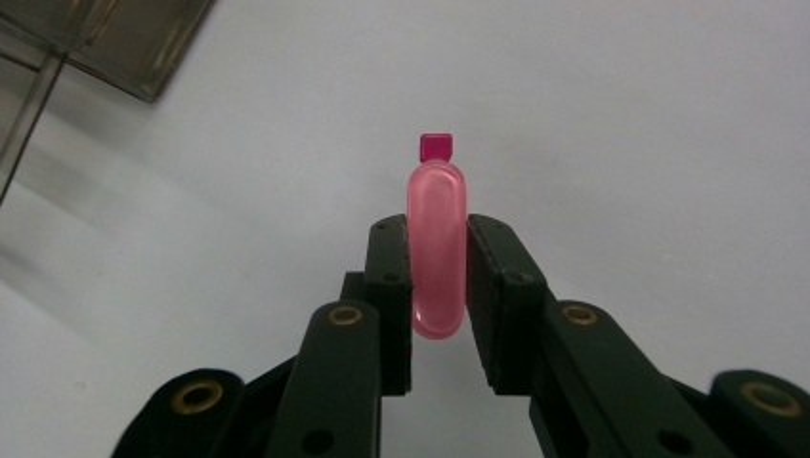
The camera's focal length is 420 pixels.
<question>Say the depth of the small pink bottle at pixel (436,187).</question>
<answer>93mm</answer>
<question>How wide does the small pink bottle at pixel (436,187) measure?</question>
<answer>13mm</answer>
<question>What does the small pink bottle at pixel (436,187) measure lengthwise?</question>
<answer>48mm</answer>
